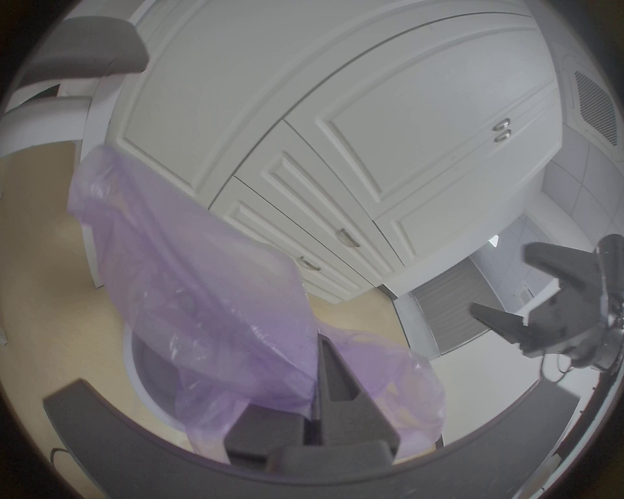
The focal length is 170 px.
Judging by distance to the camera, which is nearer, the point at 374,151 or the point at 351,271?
the point at 374,151

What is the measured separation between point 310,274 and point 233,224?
36.9cm

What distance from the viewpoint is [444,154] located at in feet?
1.229

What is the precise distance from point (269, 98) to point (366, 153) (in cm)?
26.0

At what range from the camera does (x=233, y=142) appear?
1.071 ft

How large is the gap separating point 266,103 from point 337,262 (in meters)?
0.564

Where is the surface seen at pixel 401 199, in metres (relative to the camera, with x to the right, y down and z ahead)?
(0.286, -0.161, 0.486)

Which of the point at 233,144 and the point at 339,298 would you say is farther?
the point at 339,298

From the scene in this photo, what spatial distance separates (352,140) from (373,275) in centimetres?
58.8

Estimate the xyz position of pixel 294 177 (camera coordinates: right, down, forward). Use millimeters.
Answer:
(-44, -186, 407)

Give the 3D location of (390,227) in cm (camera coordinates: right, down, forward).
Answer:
(28.1, -8.1, 56.2)

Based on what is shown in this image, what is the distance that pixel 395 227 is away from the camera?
0.566 metres

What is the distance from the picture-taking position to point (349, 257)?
0.646 metres

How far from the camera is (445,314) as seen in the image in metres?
4.716

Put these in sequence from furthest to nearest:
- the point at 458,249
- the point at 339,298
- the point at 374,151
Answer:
1. the point at 458,249
2. the point at 339,298
3. the point at 374,151

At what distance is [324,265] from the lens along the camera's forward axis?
66.9 centimetres

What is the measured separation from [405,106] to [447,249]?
190.1 cm

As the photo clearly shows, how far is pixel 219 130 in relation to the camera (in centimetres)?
30.1

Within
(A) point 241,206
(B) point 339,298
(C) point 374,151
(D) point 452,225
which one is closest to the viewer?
(C) point 374,151

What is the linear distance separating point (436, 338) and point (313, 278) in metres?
6.464

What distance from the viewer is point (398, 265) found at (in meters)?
0.729

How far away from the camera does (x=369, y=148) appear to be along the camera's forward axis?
1.210 ft

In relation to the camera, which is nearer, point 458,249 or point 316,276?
point 316,276
